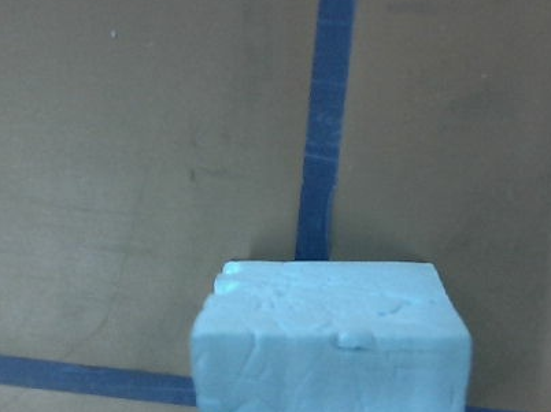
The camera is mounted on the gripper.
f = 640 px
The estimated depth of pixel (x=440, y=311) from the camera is 5.5 inches.
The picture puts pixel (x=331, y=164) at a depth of 7.1 inches.
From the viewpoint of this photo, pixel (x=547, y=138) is 6.8 inches away.
